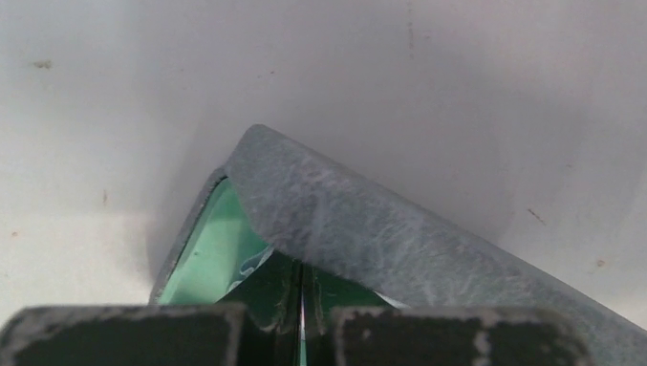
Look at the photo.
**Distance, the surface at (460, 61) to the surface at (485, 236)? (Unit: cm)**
8.2

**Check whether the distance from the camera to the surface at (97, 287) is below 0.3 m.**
Yes

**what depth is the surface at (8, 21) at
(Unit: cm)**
11.5

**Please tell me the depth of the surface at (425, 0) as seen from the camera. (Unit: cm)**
14.6

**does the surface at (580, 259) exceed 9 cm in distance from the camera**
Yes

